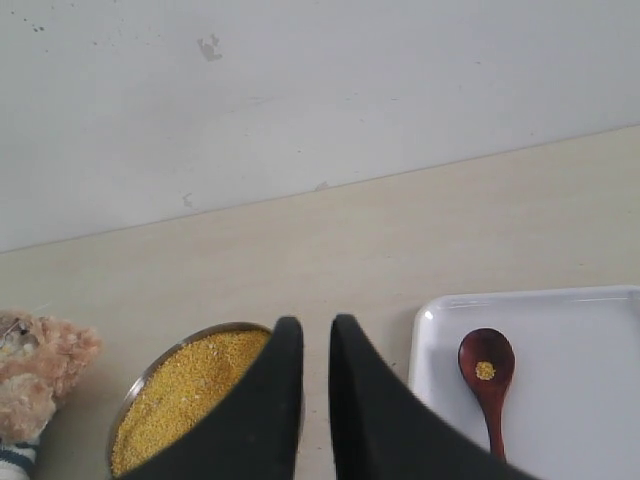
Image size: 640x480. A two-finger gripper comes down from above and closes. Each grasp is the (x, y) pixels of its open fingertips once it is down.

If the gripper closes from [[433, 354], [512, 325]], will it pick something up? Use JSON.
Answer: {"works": false, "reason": "slips"}

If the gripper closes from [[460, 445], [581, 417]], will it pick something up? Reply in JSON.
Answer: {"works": false, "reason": "slips"}

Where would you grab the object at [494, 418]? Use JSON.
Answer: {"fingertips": [[453, 397], [535, 385]]}

